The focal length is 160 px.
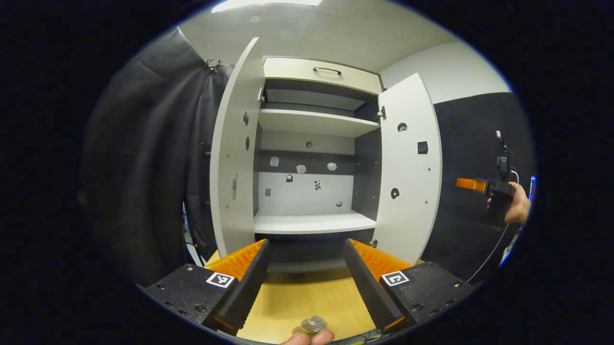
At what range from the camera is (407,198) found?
38.1 centimetres

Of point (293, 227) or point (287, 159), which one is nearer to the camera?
point (293, 227)

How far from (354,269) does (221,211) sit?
21.1 cm

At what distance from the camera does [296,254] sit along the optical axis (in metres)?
0.595

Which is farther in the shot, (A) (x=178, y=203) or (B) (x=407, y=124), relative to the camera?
(A) (x=178, y=203)

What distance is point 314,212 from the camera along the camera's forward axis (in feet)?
2.495

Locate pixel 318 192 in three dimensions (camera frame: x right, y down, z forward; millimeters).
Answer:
(61, 98, 759)

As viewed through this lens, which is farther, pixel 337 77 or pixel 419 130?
pixel 337 77

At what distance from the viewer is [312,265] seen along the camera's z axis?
513 mm

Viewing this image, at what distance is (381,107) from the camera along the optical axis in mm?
513

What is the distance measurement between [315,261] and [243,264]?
557mm

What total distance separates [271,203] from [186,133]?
625 mm

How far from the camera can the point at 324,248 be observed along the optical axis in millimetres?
656

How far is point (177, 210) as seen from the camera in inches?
21.26

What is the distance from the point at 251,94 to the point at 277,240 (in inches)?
29.04

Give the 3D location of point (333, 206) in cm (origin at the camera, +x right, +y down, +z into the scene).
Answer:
(14.2, 18.6, 77.9)

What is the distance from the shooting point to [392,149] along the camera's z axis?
46.7 cm

